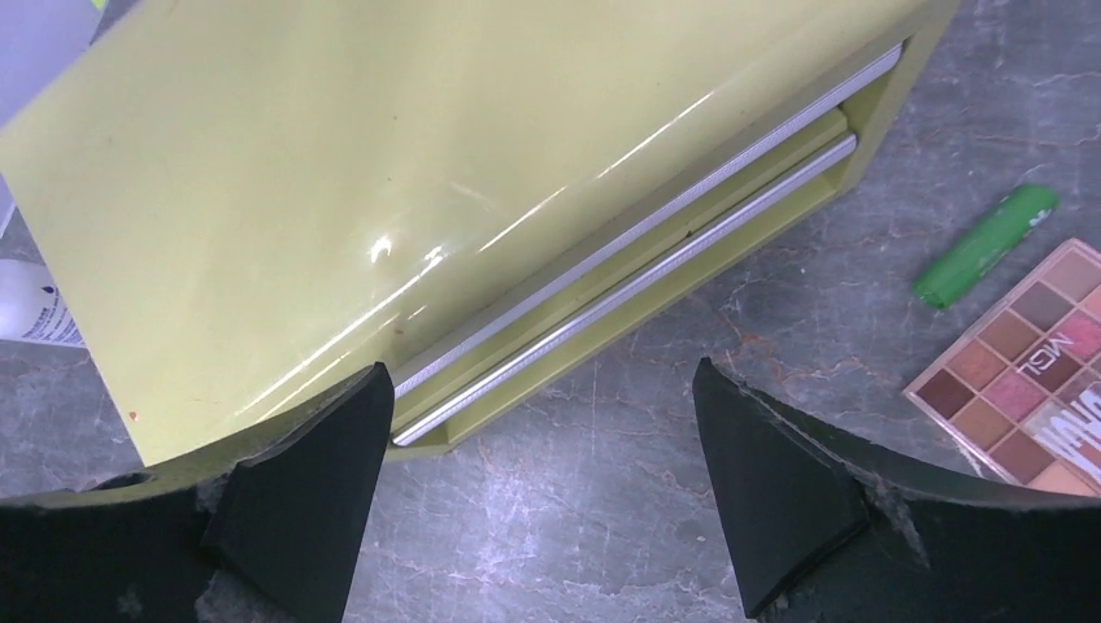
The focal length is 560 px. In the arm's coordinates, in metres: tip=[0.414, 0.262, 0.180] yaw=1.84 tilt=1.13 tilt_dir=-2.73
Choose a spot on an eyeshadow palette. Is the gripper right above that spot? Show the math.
Eyeshadow palette: at (1006, 390)
Going straight down, the gripper lands at: (632, 408)
Offset right in the image ≈ 0.173 m
Offset up in the image ≈ 0.005 m
Image right, in the arm's axes = (cos(yaw), sin(yaw)) = (cos(1.84), sin(1.84)) = (-0.266, 0.964)
Image up, in the arm's axes = (-sin(yaw), cos(yaw)) = (-0.964, -0.266)
Move = offset right * image right + offset up * image up = 0.173 * (-0.266, 0.964) + 0.005 * (-0.964, -0.266) = (-0.051, 0.165) m
Goal = tip + move = (0.414, 0.262) + (-0.051, 0.165) = (0.363, 0.427) m
Length of the move = sqrt((-0.051)^2 + 0.165^2) = 0.173 m
Lined up (within 0.02 m)? 0.173 >= 0.02, so no
